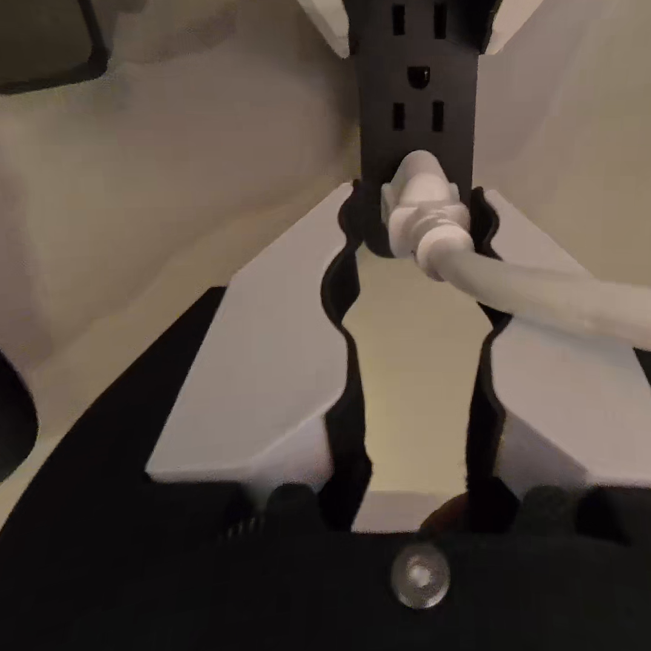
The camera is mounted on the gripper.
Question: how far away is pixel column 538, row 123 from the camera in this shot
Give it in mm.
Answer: Roughly 163mm

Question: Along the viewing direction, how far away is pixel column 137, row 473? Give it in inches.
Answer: Roughly 2.9in

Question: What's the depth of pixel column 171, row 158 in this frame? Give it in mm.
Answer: Roughly 187mm

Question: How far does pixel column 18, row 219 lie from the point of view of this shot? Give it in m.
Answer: Roughly 0.205m

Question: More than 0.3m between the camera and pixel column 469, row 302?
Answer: Nope

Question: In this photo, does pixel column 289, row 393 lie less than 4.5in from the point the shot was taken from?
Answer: Yep

